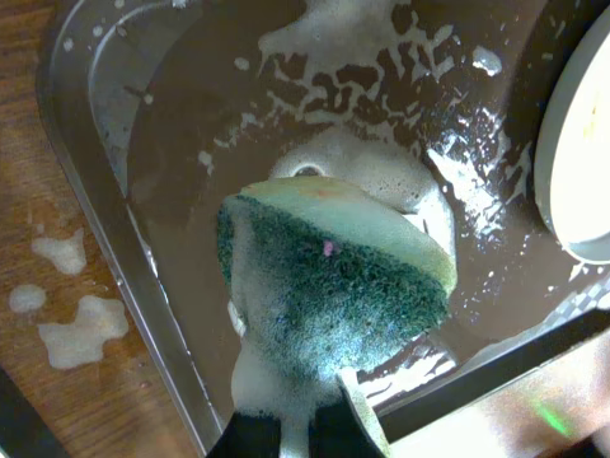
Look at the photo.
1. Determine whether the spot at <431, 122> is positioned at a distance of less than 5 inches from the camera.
no
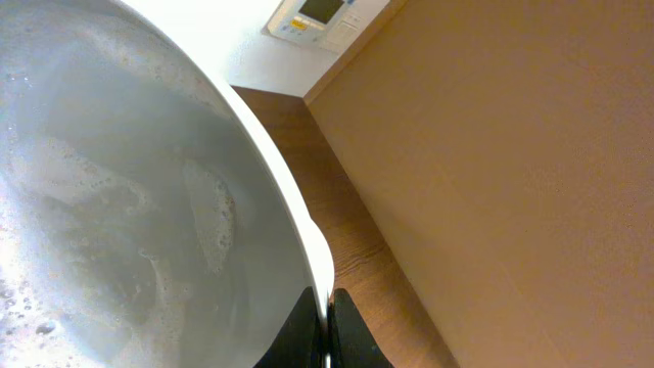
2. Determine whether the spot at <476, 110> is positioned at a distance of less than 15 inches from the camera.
no
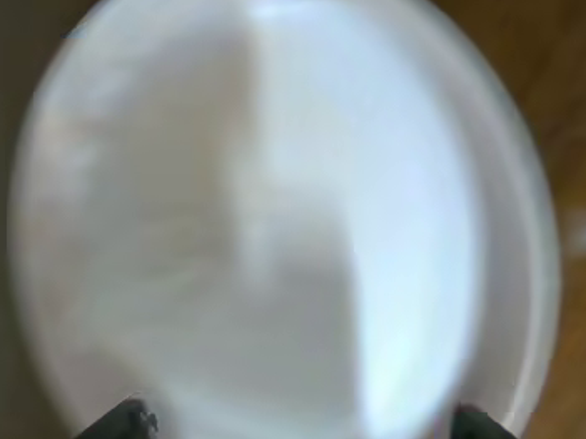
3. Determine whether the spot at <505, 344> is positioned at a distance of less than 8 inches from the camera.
yes
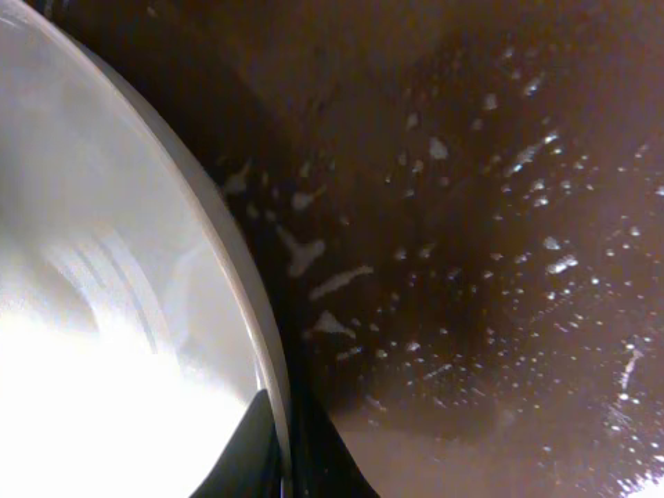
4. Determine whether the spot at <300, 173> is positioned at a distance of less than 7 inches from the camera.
yes
